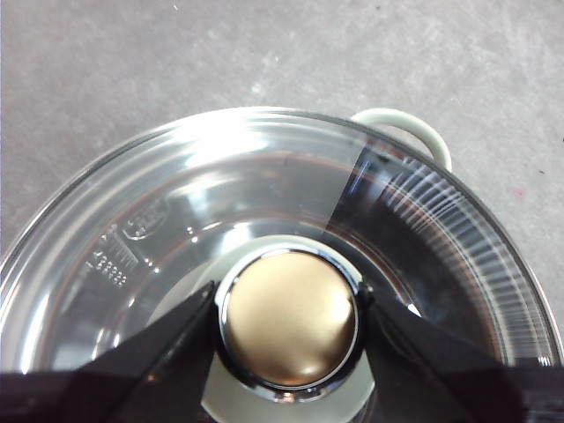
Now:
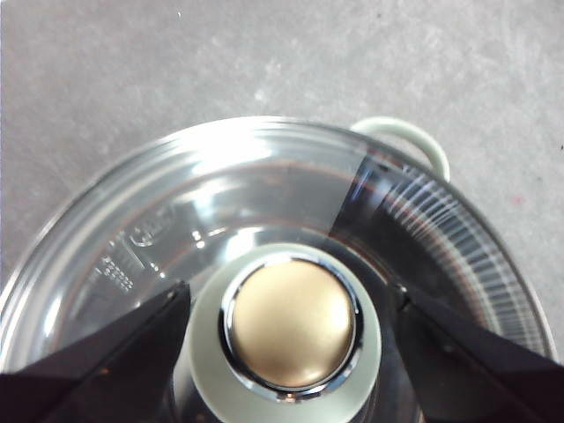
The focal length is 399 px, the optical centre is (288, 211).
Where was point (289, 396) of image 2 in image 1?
[287, 395]
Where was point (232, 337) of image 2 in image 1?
[227, 333]
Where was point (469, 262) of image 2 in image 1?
[471, 254]
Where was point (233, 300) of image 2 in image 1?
[229, 292]
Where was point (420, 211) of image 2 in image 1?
[421, 202]
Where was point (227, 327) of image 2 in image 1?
[222, 322]
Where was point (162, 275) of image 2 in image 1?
[156, 269]
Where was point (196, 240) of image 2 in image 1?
[191, 233]
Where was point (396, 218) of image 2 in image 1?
[396, 210]
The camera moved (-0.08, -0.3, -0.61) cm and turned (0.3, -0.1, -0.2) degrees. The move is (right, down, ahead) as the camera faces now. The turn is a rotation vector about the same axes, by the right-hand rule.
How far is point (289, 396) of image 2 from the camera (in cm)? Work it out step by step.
Same point in image 1: (287, 395)
Lens distortion: small
With the camera's turn undone = (287, 395) rotated by (-0.3, 0.1, 0.2) degrees = (287, 398)
Shift in x = 287 - 289 = -2 px, too small to triangulate
Depth by eye ≈ 11.8 cm
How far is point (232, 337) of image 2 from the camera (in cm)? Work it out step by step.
Same point in image 1: (227, 333)
Lens distortion: small
With the camera's turn undone = (227, 333) rotated by (-0.3, 0.1, 0.2) degrees = (227, 335)
Shift in x = 227 - 232 = -5 px, too small to triangulate
Depth by eye ≈ 12.3 cm
